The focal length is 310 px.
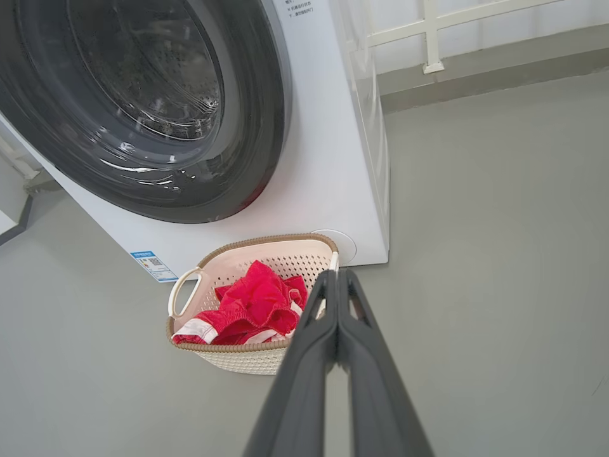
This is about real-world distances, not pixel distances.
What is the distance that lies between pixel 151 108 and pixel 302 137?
0.264 meters

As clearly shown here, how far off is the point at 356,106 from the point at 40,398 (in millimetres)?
868

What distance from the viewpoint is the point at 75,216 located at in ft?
4.430

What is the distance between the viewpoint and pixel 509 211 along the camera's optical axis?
1.953 ft

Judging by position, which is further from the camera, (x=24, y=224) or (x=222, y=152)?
(x=24, y=224)

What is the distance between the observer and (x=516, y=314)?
44.6 centimetres

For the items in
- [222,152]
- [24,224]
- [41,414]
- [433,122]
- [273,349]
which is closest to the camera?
[273,349]

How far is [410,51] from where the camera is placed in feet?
3.515

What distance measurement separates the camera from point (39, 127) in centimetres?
49.1

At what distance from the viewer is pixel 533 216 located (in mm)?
564

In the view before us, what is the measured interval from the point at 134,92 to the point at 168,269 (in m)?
0.397

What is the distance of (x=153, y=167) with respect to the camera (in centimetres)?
53.0

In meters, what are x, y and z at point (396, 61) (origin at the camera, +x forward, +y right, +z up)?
(1.105, 0.331, 0.608)

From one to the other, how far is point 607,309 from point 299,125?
1.661 ft

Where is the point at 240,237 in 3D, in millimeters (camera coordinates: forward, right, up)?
(621, -125, -17)

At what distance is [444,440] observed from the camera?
1.208 ft

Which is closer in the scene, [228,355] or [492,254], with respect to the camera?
[228,355]

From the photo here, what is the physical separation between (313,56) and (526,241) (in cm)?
47.7

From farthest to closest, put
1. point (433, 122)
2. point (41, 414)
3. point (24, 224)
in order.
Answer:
point (24, 224) → point (433, 122) → point (41, 414)

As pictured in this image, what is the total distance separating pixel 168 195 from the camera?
53.7 cm

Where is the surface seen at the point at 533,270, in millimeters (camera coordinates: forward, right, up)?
(487, 376, -69)

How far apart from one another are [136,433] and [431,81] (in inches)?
46.68

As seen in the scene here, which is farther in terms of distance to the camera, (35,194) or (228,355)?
(35,194)
